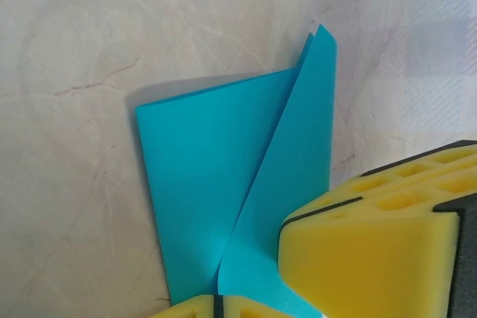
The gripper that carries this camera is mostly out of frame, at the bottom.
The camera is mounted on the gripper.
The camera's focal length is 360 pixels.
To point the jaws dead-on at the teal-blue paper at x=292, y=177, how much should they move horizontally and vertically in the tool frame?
2.1cm right / 2.6cm up

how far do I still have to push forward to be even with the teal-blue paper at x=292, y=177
approximately 2.8cm

